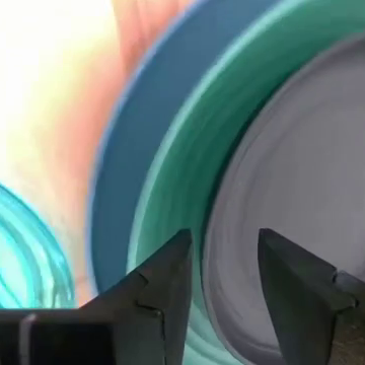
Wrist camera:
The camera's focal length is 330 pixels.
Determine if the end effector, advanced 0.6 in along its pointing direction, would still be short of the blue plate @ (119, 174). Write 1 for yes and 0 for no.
1
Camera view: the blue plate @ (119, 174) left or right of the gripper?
left
